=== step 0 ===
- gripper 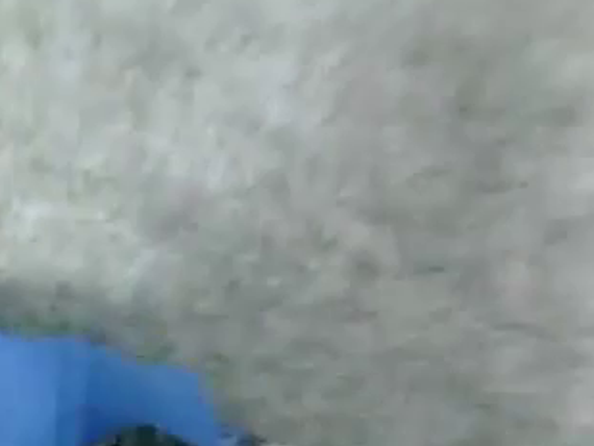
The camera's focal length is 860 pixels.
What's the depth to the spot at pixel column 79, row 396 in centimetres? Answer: Depth: 12.9 centimeters.
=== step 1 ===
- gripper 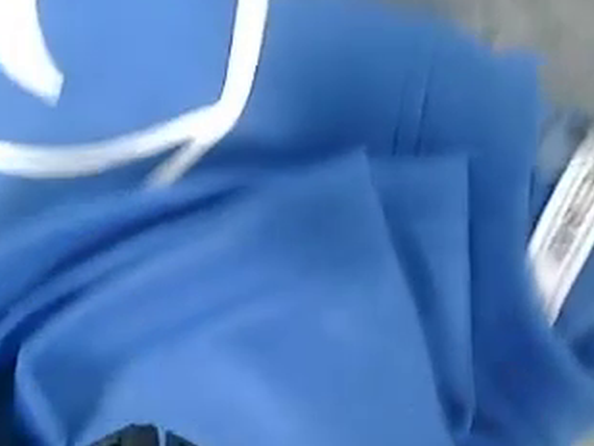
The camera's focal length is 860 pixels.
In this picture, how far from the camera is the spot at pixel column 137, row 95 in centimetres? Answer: 16.9 centimeters.
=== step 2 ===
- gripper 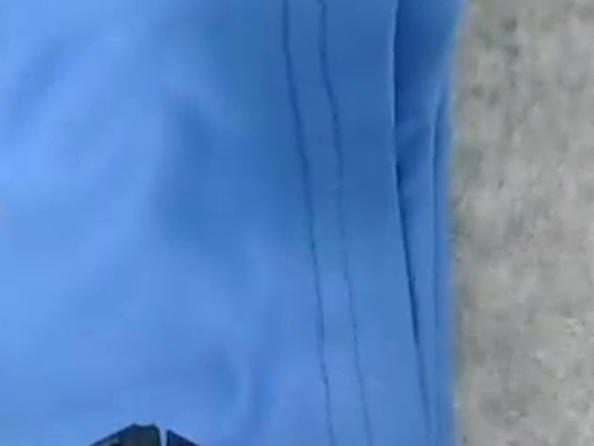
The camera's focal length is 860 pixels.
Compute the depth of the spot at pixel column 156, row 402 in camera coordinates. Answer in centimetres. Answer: Estimated at 17.3 centimeters.
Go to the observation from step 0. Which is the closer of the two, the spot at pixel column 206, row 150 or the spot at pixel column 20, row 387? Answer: Should be the spot at pixel column 20, row 387.
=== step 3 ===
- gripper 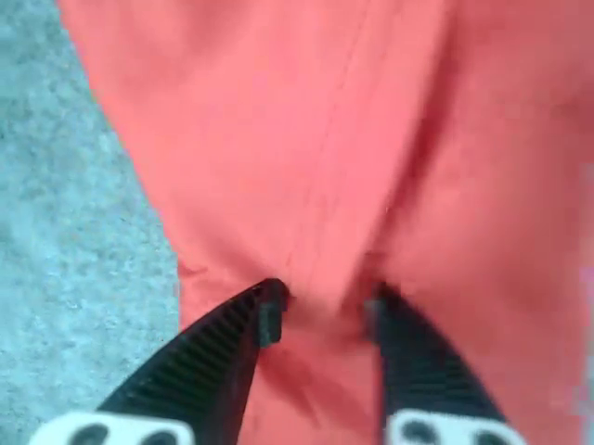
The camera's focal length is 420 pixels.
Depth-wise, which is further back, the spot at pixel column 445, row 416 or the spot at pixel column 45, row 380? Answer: The spot at pixel column 45, row 380 is further away.
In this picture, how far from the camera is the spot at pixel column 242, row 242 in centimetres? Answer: The spot at pixel column 242, row 242 sits about 13.1 centimeters away.
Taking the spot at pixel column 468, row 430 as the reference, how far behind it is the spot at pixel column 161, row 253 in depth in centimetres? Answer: Looks like 6.3 centimeters.
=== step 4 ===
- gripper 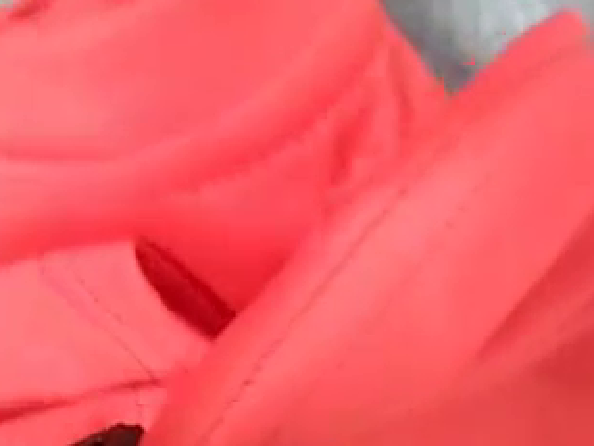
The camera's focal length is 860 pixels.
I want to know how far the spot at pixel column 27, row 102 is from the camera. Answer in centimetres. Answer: It's 12.7 centimeters away.
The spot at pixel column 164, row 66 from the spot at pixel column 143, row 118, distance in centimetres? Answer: My estimate is 0.8 centimeters.
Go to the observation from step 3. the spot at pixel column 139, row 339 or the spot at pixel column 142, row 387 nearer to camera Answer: That would be the spot at pixel column 142, row 387.
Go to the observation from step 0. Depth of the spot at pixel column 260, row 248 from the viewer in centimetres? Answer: Roughly 14.8 centimeters from the viewpoint.
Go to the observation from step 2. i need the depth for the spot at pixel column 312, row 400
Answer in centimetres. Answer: I'd say 17.6 centimeters.
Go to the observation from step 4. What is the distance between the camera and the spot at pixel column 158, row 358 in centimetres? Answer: Somewhere near 13.6 centimeters.
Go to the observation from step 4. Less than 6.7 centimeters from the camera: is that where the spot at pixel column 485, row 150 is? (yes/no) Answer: no
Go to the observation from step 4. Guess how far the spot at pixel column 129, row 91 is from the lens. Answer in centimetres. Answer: Somewhere near 12.7 centimeters.
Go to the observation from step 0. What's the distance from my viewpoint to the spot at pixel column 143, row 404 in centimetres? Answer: It's about 13.2 centimeters away.
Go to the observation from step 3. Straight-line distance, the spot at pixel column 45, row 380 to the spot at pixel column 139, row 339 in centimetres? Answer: That's roughly 4.9 centimeters.
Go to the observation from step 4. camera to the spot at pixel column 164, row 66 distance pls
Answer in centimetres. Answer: I'd say 12.6 centimeters.
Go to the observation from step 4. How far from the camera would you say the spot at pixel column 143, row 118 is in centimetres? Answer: It's roughly 12.8 centimeters from the lens.
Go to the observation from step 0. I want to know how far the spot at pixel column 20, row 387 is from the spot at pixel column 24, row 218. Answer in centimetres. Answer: Around 2.9 centimeters, point to point.
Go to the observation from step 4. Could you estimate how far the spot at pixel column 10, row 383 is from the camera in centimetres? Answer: Roughly 13.8 centimeters.
